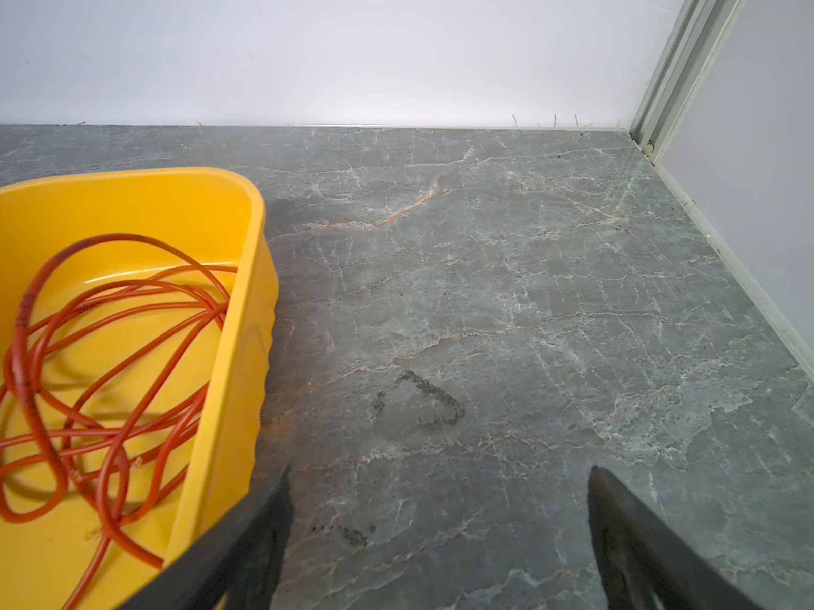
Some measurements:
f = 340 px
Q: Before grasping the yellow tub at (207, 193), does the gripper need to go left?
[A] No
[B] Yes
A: [B] Yes
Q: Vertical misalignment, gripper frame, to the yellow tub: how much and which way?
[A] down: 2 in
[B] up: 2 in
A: [B] up: 2 in
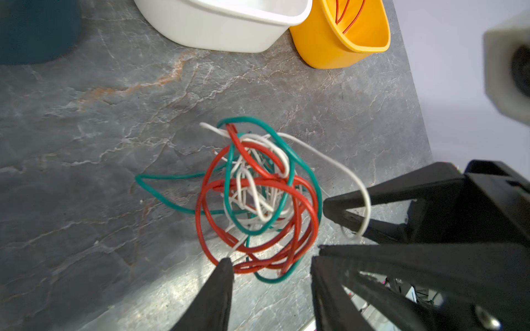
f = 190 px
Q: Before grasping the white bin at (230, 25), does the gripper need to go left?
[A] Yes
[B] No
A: [A] Yes
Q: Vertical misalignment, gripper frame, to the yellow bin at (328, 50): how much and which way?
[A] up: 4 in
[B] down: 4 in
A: [A] up: 4 in
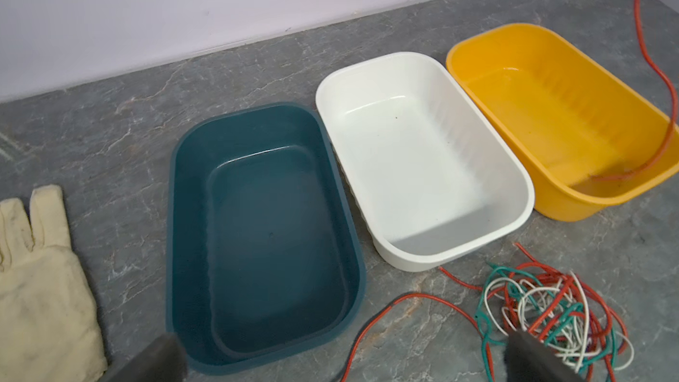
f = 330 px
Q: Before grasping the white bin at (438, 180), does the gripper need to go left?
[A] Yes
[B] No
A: [B] No
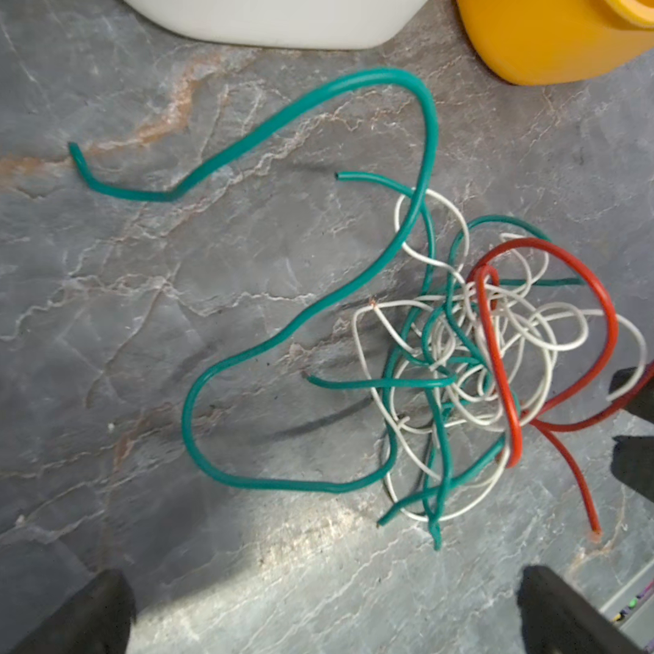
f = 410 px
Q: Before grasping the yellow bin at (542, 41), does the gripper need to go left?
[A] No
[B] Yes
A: [A] No
